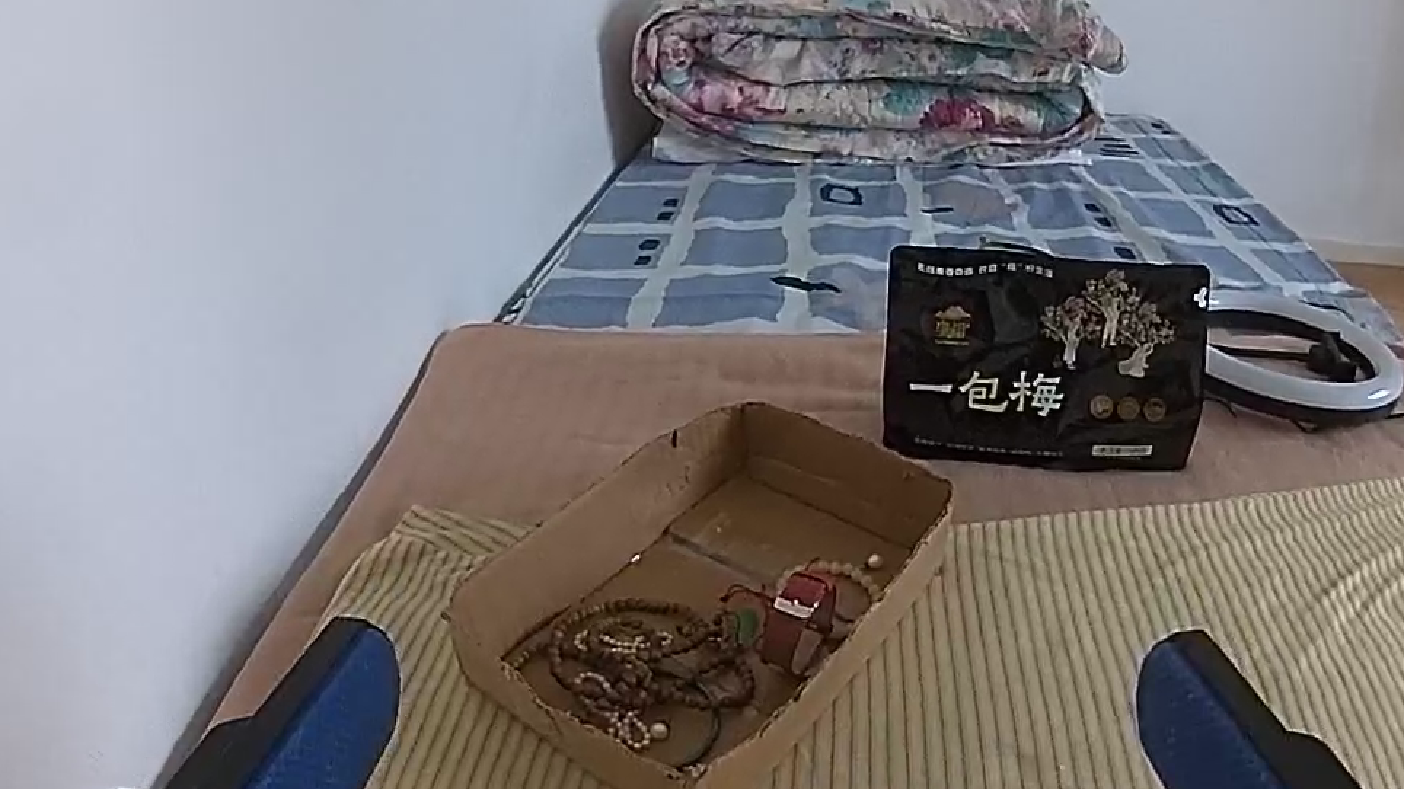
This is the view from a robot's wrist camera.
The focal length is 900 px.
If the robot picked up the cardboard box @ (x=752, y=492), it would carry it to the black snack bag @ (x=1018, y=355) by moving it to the right in the frame.
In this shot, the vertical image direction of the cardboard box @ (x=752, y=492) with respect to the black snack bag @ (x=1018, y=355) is down.
